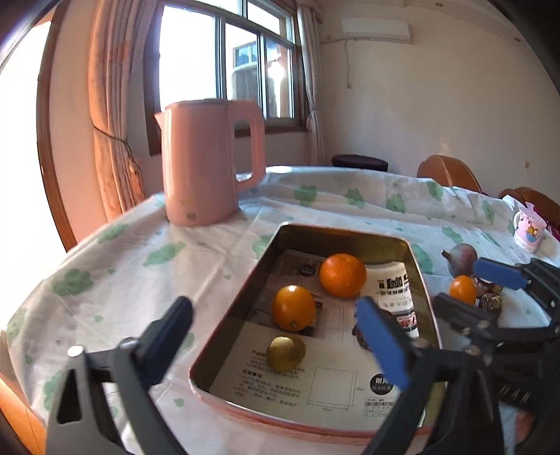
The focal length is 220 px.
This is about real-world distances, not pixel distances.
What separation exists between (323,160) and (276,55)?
131.6 centimetres

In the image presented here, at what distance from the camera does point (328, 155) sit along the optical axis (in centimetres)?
241.7

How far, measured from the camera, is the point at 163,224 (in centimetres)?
35.2

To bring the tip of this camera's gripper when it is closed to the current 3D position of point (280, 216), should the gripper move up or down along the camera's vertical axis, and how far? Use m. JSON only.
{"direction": "up", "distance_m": 0.074}

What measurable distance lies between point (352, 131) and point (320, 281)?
2.51 m

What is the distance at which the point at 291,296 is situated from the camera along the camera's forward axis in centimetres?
16.4

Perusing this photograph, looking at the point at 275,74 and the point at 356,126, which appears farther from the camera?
the point at 356,126

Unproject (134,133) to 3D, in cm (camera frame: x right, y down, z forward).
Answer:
(-63.4, -48.3, 73.3)

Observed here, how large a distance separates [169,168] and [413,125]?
2531 mm

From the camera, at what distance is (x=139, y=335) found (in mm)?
157

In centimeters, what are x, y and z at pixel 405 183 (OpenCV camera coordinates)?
(28.6, -12.1, 38.9)

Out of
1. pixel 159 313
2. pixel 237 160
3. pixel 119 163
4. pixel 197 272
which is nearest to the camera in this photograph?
pixel 159 313

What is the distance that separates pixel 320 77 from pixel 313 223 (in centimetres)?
234.1

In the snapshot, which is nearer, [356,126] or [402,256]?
[402,256]

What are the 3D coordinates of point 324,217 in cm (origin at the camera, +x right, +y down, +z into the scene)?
(8.4, -3.8, 35.1)

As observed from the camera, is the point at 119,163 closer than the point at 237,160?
Yes

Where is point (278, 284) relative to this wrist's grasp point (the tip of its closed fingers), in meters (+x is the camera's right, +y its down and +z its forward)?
(0.005, 0.012, 0.090)

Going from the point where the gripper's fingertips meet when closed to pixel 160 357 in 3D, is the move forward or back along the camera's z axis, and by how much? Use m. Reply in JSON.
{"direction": "back", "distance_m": 0.066}

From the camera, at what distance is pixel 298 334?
0.17 m

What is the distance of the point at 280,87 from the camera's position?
1.76 m

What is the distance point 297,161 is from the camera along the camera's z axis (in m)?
2.14

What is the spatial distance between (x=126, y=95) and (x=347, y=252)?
956 mm

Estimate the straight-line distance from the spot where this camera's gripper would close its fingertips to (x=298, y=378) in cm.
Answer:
6.8

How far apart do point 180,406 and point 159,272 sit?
0.570 feet

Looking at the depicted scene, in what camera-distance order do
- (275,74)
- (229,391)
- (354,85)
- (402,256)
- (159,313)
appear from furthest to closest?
1. (354,85)
2. (275,74)
3. (402,256)
4. (159,313)
5. (229,391)

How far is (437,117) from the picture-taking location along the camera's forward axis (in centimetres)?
154.7

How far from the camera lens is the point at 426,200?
14.48 inches
